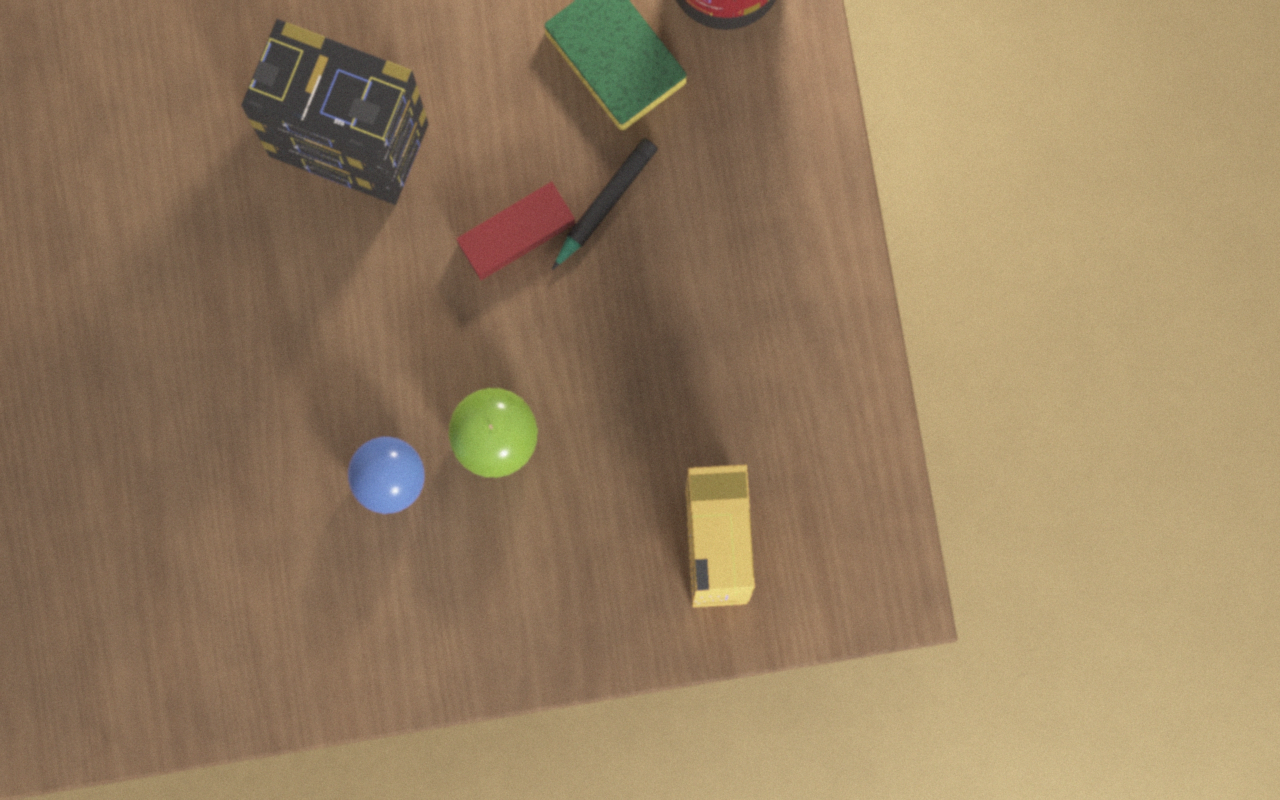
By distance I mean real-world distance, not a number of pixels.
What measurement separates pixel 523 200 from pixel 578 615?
31.5 cm

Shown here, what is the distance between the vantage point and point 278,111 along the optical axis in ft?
7.93

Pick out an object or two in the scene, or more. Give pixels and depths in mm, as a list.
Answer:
- box [336, 111]: 2417 mm
- block [516, 230]: 2571 mm

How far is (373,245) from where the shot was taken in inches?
102.11

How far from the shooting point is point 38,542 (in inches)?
100.98

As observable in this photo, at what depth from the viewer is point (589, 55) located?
2585mm

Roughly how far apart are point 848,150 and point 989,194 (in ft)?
2.57

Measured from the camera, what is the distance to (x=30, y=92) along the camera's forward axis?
2609 mm

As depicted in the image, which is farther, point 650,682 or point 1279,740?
point 1279,740

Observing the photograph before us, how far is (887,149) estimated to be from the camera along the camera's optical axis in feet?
11.05

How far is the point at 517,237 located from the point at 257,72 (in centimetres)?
25.7

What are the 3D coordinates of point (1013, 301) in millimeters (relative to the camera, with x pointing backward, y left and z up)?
(-3349, -366, 97)

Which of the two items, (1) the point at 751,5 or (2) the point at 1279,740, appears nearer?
(1) the point at 751,5

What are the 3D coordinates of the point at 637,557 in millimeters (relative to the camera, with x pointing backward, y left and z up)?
(-2563, 2, -118)

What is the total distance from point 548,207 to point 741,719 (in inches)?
34.27

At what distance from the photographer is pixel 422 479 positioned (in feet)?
8.32

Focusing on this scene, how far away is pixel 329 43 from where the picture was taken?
2424mm
